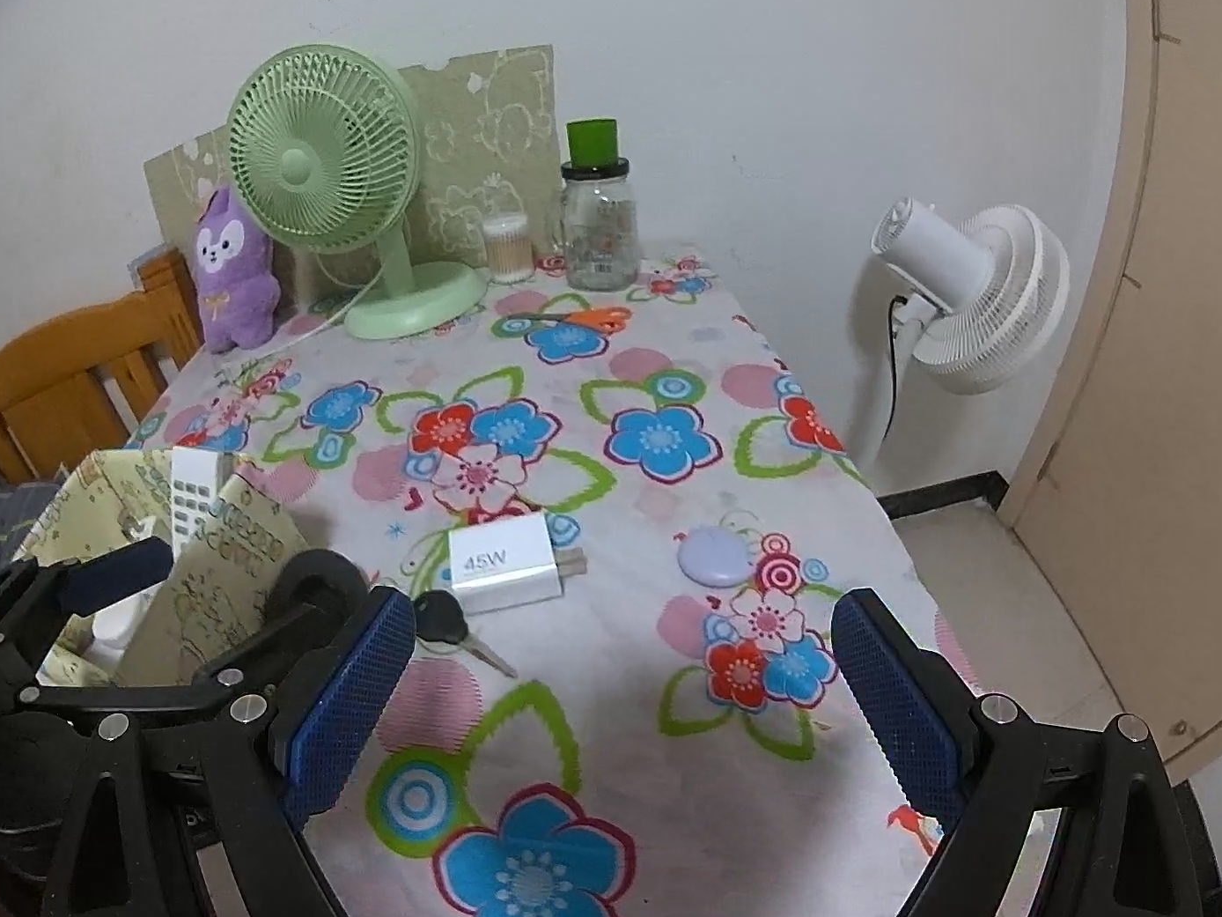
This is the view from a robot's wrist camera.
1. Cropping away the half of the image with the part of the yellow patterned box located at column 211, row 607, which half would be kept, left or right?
Right
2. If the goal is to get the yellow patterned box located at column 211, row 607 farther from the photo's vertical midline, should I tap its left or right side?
Right
